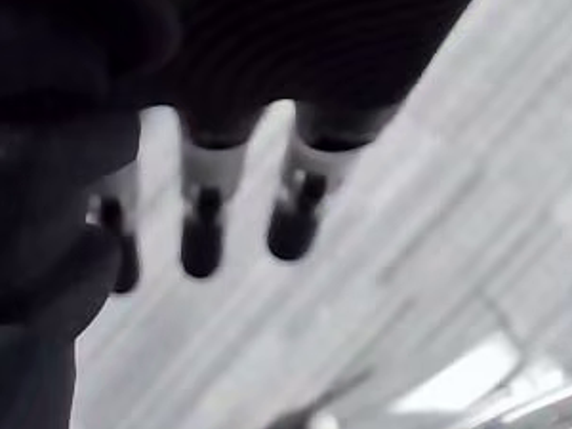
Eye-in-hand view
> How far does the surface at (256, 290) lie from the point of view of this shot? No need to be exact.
Approx. 0.60 meters.
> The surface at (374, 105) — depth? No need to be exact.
Approx. 0.13 meters.
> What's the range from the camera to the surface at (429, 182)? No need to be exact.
Approx. 0.61 meters.
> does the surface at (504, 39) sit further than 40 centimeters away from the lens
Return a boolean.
True
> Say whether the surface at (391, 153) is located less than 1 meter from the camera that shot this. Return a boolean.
True
